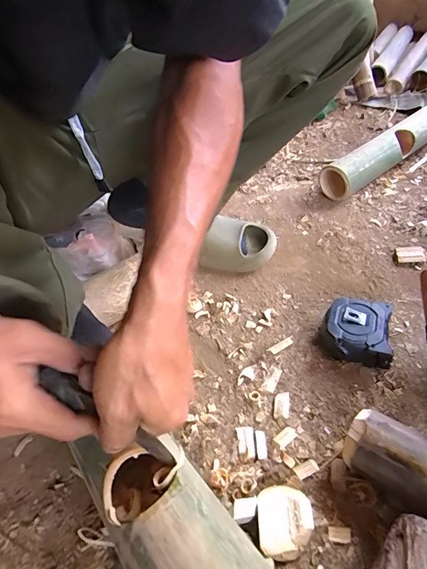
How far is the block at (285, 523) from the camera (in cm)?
32.7
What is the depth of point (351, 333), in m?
0.431
